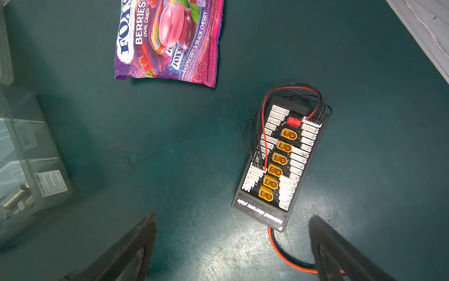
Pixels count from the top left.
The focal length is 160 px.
Distance between end-effector fingertips and the purple candy bag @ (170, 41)?
[A] 2.0 inches
[B] 3.2 inches
[C] 5.2 inches
[D] 8.3 inches
D
